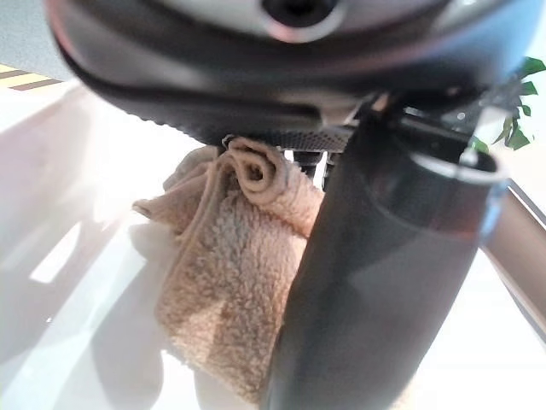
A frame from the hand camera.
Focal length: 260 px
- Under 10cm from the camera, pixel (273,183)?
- Yes
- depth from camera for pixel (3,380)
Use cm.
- 8.9cm
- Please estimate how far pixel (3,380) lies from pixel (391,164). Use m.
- 0.143m
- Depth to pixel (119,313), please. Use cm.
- 11.8cm
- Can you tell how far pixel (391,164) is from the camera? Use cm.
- 4.6cm
